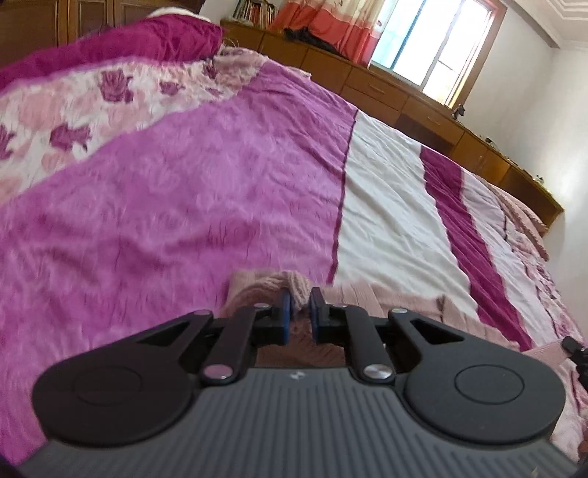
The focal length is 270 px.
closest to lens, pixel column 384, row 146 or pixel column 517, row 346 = pixel column 517, row 346
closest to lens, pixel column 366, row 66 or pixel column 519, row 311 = pixel column 519, row 311
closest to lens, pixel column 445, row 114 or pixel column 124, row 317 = pixel column 124, row 317
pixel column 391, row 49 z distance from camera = 87.9 in
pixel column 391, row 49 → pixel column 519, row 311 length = 106.3 in
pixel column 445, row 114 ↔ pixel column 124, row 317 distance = 101.4 in
